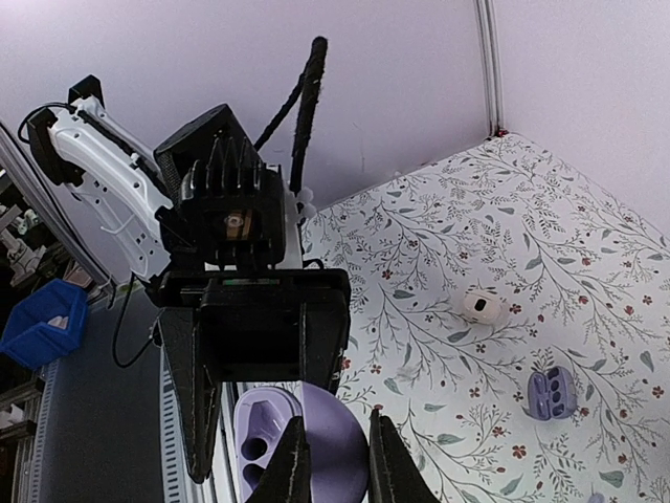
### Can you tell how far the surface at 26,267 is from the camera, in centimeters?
96.4 cm

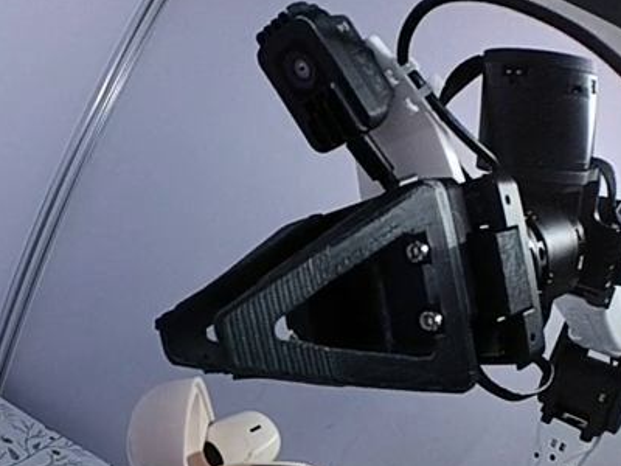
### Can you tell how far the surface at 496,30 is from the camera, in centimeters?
79.1 cm

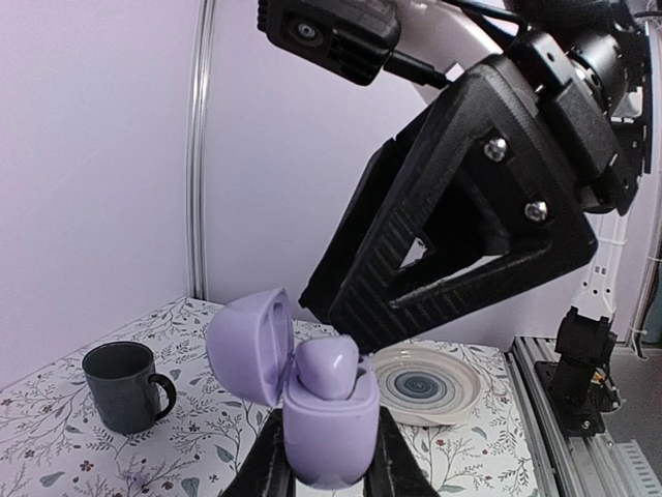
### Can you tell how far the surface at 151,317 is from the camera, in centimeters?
65.8 cm

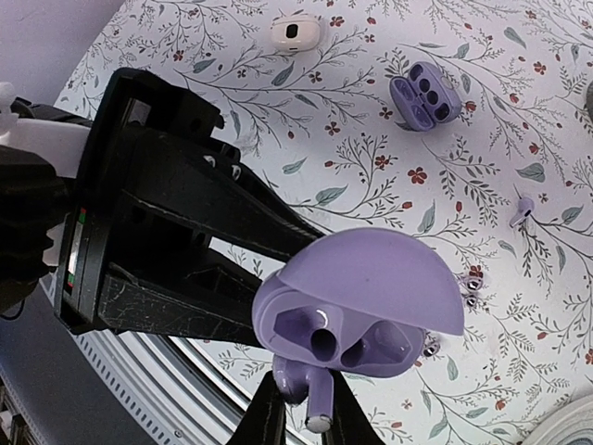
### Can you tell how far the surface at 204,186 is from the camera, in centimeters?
8.5 cm

